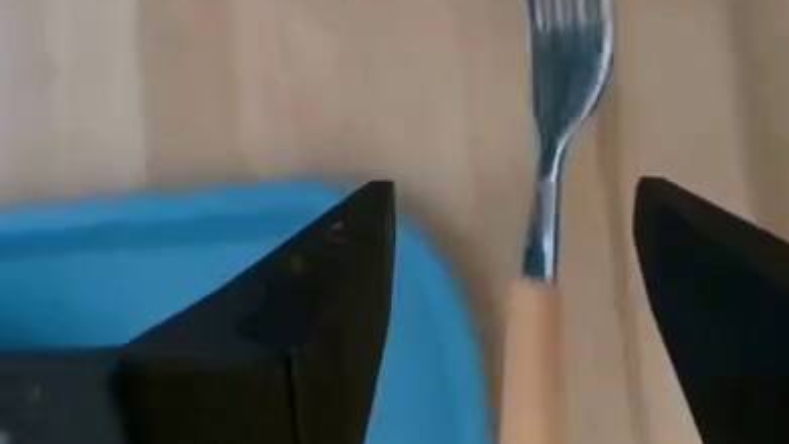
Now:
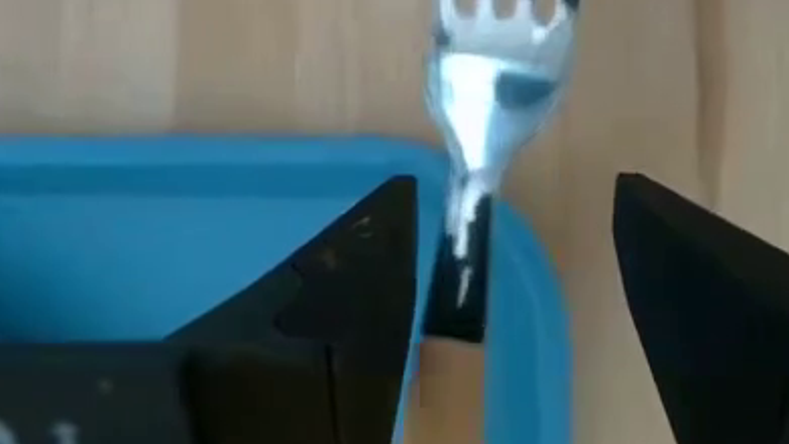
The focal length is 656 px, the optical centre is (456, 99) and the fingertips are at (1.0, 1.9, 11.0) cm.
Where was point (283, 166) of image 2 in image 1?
[232, 210]
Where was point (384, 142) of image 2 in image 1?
[317, 178]
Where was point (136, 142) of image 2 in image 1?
[111, 202]
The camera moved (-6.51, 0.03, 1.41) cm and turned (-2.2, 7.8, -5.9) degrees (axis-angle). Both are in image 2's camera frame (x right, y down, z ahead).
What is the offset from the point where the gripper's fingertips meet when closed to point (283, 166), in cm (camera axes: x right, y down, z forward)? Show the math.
Match in image 1: (232, 210)
Lens distortion: small
Without the rotation = (232, 210) rotated by (2.2, -7.8, 5.9) degrees = (119, 160)
Shift in x = 119 - 283 = -164 px
Pixels from centre = 119 - 456 = -337 px
Depth = (focal length × move right - pixels from centre × move ahead) / shift = (656 × (-6.51) - (-337) × 1.41) / (-164) = (-4270.56 - (-475.17)) / (-164) = -3795.39 / (-164) = 23.1 cm
Right of the camera = (x - centre x) × depth / focal length = (283 - 456) × 23.1 / 656 = -6.1 cm
Down from the camera = (y - centre y) × depth / focal length = (166 - 99) × 23.1 / 656 = 2.4 cm
From the fingertips = (right, down, depth) - fingertips = (-6.1, 2.4, 23.1) - (1.0, 1.9, 11.0) = (-7.1, 0.5, 12.1) cm
Would closing now pinch that exact spot? no
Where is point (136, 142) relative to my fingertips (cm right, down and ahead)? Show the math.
Match in image 1: (111, 202)
Lens distortion: small
Without the rotation = (111, 202) rotated by (2.2, -7.8, 5.9) degrees = (-19, 140)
Shift in x = -19 - 136 = -155 px
Pixels from centre = -19 - 456 = -475 px
Depth = (focal length × move right - pixels from centre × move ahead) / shift = (656 × (-6.51) - (-475) × 1.41) / (-155) = (-4270.56 - (-669.75)) / (-155) = -3600.81 / (-155) = 23.2 cm
Right of the camera = (x - centre x) × depth / focal length = (136 - 456) × 23.2 / 656 = -11.3 cm
Down from the camera = (y - centre y) × depth / focal length = (142 - 99) × 23.2 / 656 = 1.5 cm
From the fingertips = (right, down, depth) - fingertips = (-11.3, 1.5, 23.2) - (1.0, 1.9, 11.0) = (-12.3, -0.4, 12.2) cm
Would closing now pinch that exact spot? no
